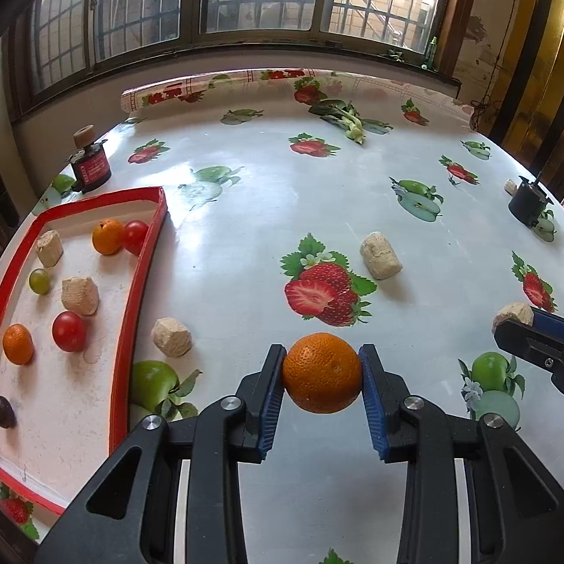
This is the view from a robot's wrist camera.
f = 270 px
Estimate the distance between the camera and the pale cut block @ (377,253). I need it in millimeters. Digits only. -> 214
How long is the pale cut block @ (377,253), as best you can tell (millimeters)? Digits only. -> 39
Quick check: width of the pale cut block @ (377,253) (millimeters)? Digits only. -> 26
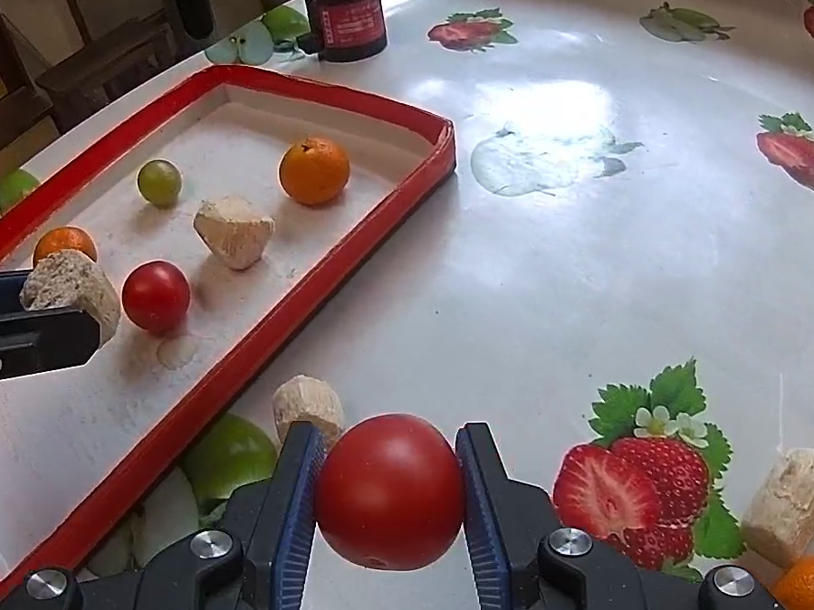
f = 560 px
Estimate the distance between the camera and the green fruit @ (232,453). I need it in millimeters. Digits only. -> 200
